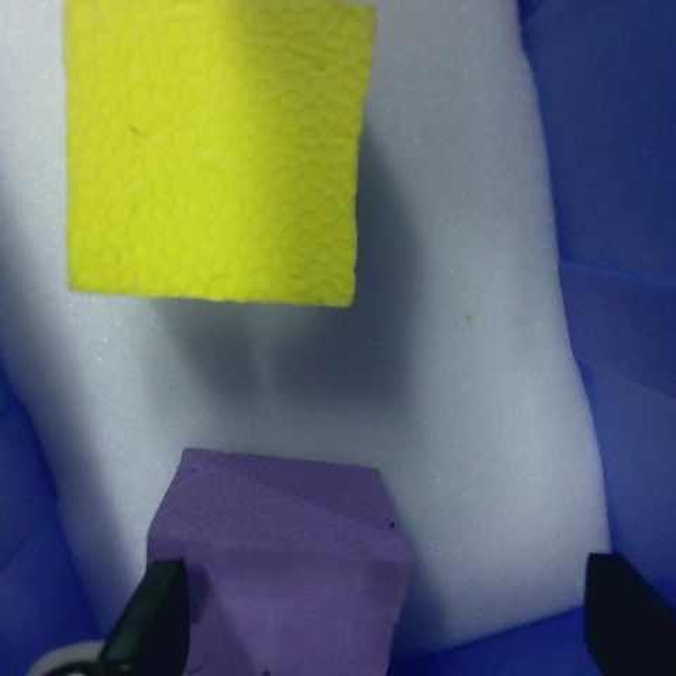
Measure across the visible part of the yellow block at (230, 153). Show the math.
Physical size ~ 5.7 cm
Opposite edges: (66, 153), (358, 153)
Size in pixels = 358 - 66 = 292 px
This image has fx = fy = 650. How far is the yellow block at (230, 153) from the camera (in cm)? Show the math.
Depth = focal length * physical size / size in pixels = 650 * 5.7 / 292 = 12.7 cm
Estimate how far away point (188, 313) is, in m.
0.20
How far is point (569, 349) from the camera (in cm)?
21.0
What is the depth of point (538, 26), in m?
0.18
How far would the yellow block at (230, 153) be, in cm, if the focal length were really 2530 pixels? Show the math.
Depth = focal length * physical size / size in pixels = 2530 * 5.7 / 292 = 49.4 cm
